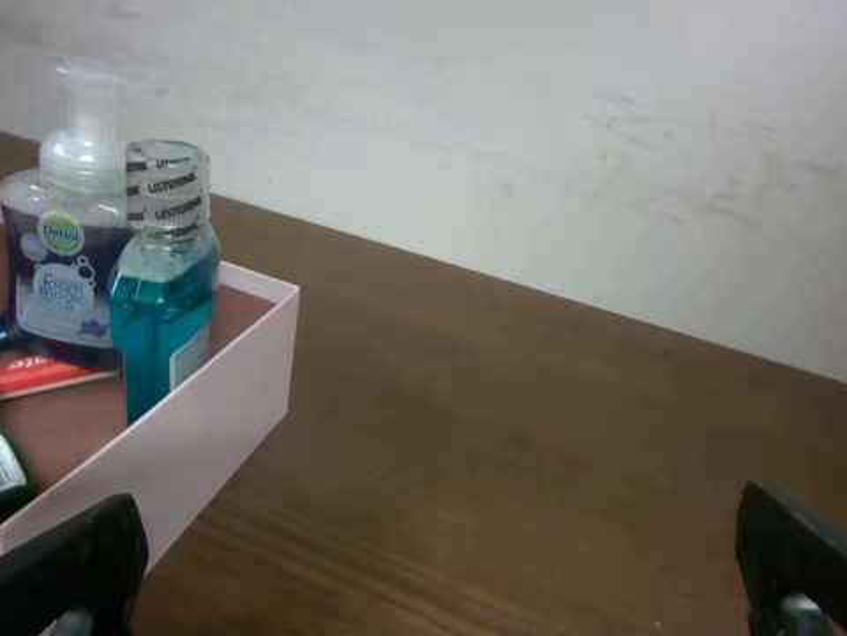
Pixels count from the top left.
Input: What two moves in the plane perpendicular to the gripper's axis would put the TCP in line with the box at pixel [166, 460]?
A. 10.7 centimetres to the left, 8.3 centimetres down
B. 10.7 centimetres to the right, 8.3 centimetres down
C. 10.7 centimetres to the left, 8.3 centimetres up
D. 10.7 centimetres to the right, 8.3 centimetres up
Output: A
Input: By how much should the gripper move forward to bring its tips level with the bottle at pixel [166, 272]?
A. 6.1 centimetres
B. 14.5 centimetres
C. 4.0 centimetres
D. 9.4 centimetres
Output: B
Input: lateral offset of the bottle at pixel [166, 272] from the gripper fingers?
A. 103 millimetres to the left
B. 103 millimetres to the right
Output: A
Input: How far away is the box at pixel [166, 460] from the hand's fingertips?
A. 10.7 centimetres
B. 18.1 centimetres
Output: B
